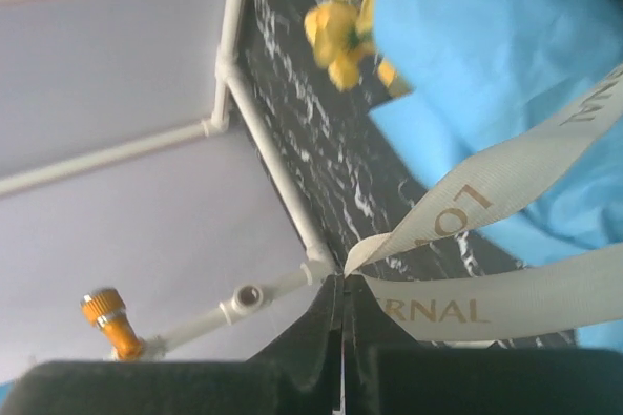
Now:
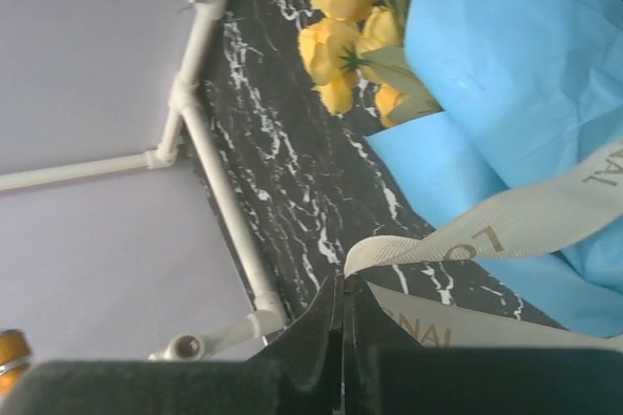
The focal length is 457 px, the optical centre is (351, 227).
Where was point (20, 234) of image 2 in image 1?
[106, 205]
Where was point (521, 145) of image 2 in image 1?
[480, 121]
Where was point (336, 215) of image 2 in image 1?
[366, 173]
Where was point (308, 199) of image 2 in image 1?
[342, 158]
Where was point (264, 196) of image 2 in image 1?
[305, 157]
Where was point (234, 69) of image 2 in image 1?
[267, 40]
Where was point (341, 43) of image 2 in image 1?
[341, 25]
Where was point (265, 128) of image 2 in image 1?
[299, 95]
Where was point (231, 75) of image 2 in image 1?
[265, 45]
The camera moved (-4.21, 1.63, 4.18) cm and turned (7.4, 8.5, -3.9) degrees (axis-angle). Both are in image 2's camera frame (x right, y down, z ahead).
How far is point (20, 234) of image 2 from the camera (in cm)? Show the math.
In image 1: (106, 205)
Lens distortion: small
Corrected for the turn = (106, 205) rotated by (-7.4, -8.5, 3.9) degrees = (11, 244)
Shift in y = 244 - 234 = 10 px
Pixels from centre = 244 - 227 = 17 px
Depth = (focal length * move down - pixels from centre * move ahead) / shift = (457 * 1.63 - 17 * 4.18) / 10 = (744.91 - 71.06) / 10 = 673.85 / 10 = 67.4 cm
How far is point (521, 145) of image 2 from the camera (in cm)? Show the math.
In image 1: (480, 121)
Lens distortion: small
Corrected for the turn = (480, 121) rotated by (-7.4, -8.5, 3.9) degrees = (412, 190)
Shift in x = 412 - 521 = -109 px
Pixels from centre = 412 - 351 = 61 px
Depth = (focal length * move right - pixels from centre * move ahead) / shift = (457 * (-4.21) - 61 * 4.18) / (-109) = (-1923.97 - 254.98) / (-109) = -2178.95 / (-109) = 20.0 cm
